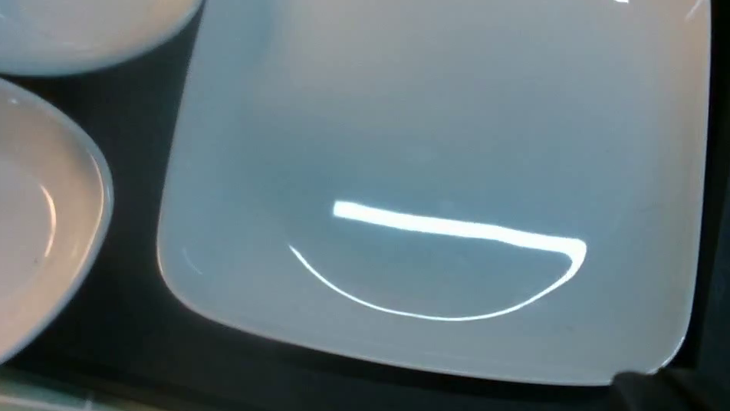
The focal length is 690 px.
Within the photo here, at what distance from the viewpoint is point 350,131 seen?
343mm

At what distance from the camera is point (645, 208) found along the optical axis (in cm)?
33.0

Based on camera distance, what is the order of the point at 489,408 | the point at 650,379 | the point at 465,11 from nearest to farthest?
1. the point at 650,379
2. the point at 489,408
3. the point at 465,11

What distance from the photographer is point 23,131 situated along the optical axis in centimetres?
32.6

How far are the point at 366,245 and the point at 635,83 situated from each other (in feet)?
0.517

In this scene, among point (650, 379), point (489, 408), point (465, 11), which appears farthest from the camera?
point (465, 11)

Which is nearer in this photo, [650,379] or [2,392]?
[650,379]

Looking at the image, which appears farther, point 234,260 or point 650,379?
point 234,260

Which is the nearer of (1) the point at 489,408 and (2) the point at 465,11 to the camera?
(1) the point at 489,408

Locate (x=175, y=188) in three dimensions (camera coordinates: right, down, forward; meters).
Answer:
(-0.089, -0.008, 0.335)

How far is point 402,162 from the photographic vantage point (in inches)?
13.32

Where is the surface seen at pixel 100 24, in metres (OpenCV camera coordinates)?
(-0.130, -0.089, 0.357)

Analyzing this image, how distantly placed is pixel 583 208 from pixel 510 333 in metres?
0.071

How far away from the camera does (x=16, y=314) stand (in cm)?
29.9

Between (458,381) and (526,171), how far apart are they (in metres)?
0.106

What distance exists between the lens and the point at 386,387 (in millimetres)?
310

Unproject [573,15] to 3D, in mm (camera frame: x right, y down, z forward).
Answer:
(106, -97, 357)

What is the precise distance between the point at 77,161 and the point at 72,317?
0.231 feet

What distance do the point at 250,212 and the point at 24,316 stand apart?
103mm

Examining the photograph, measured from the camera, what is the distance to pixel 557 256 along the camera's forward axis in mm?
324

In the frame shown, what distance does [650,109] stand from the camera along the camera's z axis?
34.2 cm

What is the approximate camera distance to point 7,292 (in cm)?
30.8

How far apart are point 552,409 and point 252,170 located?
17.9 centimetres
